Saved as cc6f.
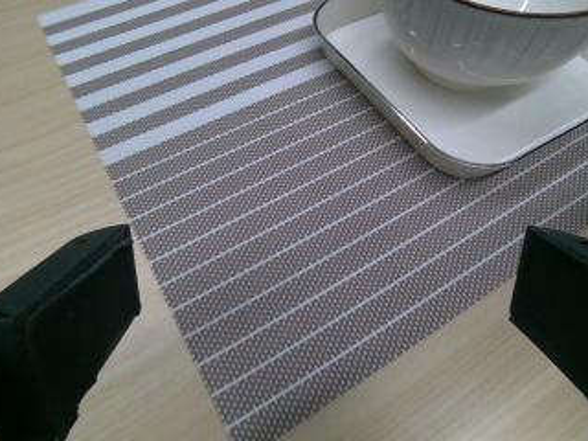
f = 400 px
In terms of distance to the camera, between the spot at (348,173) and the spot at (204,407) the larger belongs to the spot at (348,173).
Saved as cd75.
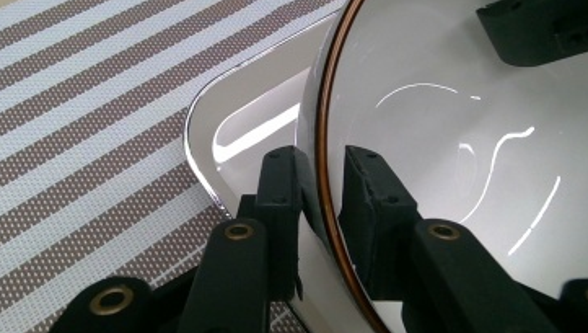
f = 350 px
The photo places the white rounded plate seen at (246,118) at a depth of 6 inches.
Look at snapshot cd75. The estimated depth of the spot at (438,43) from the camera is 4 inches.
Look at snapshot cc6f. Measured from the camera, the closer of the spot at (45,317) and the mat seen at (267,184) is the spot at (45,317).
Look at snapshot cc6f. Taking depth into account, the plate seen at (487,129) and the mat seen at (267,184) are 5 inches apart.
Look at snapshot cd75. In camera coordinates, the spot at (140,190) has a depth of 6 inches.
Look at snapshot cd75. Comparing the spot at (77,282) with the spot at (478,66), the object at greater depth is the spot at (77,282).
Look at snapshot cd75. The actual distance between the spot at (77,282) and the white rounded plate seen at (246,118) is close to 4 inches.
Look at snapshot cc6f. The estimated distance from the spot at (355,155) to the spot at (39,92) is 7 inches.
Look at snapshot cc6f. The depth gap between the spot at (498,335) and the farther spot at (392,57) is 3 inches.
